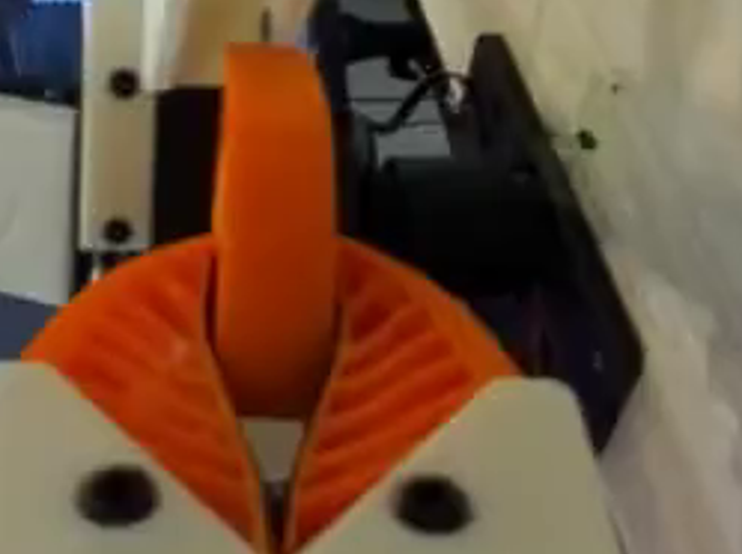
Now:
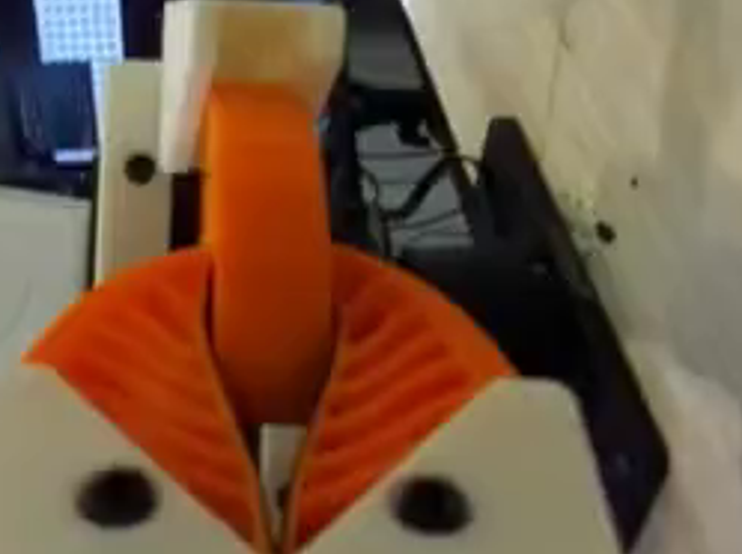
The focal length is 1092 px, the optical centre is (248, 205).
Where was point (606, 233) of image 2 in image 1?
[587, 140]
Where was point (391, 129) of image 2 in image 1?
[381, 63]
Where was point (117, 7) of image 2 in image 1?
out of view
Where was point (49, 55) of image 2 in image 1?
out of view
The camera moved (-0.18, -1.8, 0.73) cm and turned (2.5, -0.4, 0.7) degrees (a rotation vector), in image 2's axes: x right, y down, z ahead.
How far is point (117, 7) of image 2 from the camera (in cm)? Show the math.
Same point in image 1: out of view, so can't triangulate
Estimated depth ≈ 196.5 cm
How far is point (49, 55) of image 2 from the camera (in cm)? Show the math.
Same point in image 1: out of view, so can't triangulate
Estimated depth ≈ 203.0 cm
